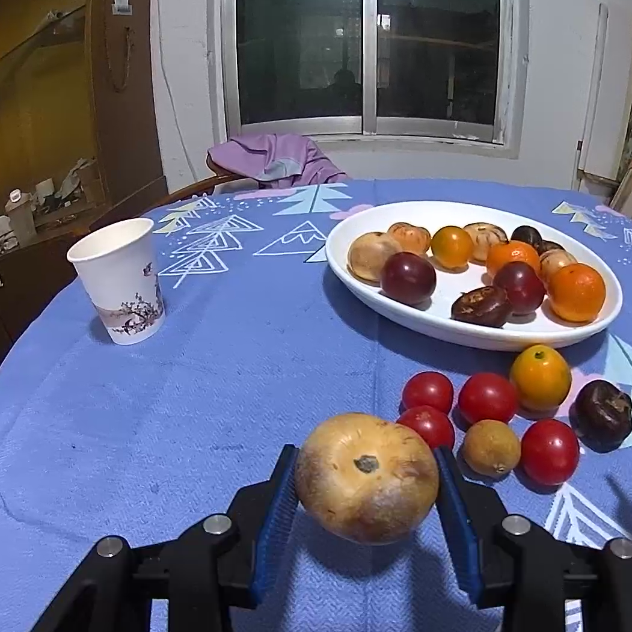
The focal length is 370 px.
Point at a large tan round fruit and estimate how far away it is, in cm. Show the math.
Position in the image: (365, 473)
Edges: (298, 456), (433, 501)
Apparent size = sqrt((433 - 298)^2 + (501 - 456)^2) = 142 px
Physical size: about 4.2 cm
Depth = focal length * physical size / apparent size = 370 * 4.2 / 142 = 10.9 cm
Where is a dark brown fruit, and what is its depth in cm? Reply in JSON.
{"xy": [486, 305], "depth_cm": 22.2}
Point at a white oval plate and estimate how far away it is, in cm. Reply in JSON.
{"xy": [429, 319], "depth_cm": 20.6}
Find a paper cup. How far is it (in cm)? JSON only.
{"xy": [115, 261], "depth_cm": 20.2}
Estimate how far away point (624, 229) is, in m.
0.47
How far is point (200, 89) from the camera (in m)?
0.95
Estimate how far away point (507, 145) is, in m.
1.23
